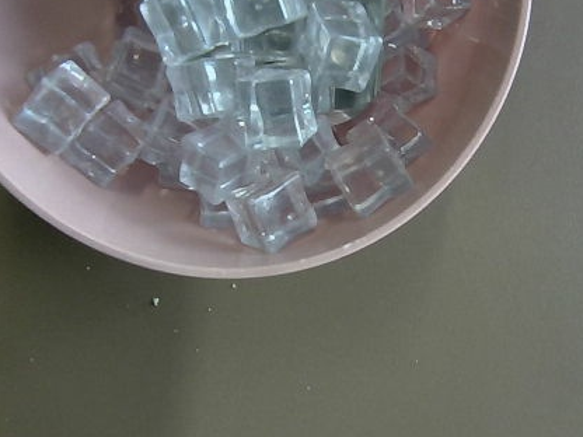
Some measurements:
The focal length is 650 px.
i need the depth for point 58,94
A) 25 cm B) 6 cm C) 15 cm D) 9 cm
A
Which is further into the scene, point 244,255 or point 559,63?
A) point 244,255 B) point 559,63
B
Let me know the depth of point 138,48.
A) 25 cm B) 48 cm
A
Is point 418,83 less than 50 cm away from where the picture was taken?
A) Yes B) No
A
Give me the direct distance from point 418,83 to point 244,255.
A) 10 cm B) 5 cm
A
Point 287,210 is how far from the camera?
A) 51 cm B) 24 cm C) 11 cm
B
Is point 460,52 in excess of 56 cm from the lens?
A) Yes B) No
B
